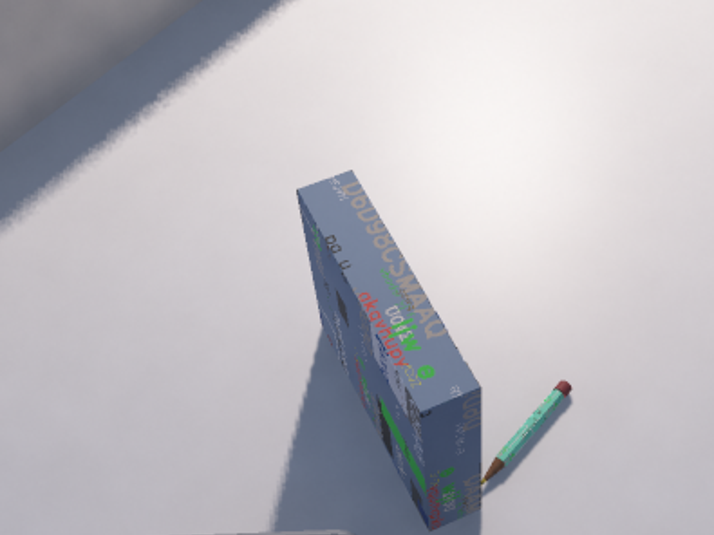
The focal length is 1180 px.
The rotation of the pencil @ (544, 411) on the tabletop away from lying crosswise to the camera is 49°.
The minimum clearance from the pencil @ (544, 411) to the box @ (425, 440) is 0.5 centimeters.
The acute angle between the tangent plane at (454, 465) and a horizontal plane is 90°.
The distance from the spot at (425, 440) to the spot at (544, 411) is 15.7 centimeters.
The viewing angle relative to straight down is 39°.
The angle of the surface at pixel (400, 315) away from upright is 90°.
